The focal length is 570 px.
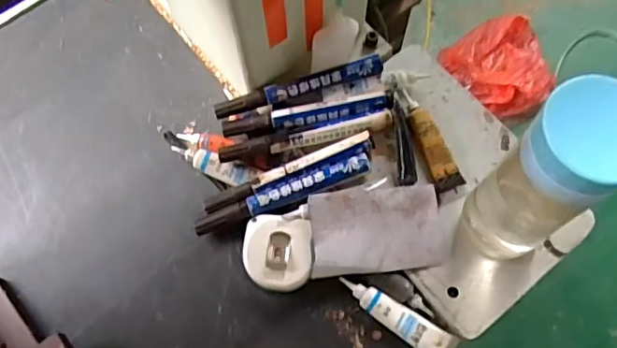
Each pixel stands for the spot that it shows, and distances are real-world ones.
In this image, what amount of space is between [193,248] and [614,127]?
357 mm

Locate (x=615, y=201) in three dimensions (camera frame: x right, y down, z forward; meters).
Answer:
(0.721, 0.065, 1.340)

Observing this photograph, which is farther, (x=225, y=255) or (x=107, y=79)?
(x=107, y=79)

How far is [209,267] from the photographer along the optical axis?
1.705 ft

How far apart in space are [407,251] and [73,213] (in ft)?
1.029

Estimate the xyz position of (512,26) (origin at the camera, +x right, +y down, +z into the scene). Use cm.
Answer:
(52.9, -38.1, 147.8)

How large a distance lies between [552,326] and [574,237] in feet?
2.774

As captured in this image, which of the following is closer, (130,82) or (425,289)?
(425,289)

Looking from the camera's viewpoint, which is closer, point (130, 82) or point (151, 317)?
point (151, 317)

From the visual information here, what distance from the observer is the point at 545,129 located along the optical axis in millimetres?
329

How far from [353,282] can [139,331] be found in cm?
19.2

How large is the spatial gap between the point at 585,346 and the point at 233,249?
3.373 ft

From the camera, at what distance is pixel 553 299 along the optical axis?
1270 millimetres

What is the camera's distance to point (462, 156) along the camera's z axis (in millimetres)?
538

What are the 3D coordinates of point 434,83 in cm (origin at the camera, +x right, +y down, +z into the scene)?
(12.4, -8.9, 56.4)

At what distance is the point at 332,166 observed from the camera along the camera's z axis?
1.693ft

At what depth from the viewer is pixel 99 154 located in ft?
1.838

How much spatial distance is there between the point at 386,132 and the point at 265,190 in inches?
5.09

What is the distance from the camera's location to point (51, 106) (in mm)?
583

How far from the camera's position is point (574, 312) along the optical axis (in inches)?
49.60

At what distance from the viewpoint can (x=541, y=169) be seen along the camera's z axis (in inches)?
13.74
